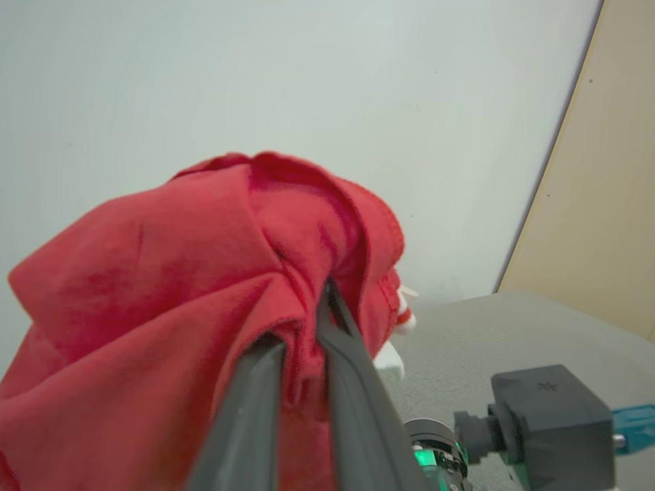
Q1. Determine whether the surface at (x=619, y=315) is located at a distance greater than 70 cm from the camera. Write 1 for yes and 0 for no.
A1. 1

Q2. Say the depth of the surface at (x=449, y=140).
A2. Roughly 109.2 cm from the viewpoint.

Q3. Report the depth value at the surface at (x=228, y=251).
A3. 8.9 cm from the camera.

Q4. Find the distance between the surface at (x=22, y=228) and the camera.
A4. That's 46.3 cm.

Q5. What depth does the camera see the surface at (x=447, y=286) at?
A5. The camera is 138.2 cm from the surface at (x=447, y=286).

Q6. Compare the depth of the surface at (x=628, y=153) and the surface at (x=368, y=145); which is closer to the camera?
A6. It's the surface at (x=368, y=145).

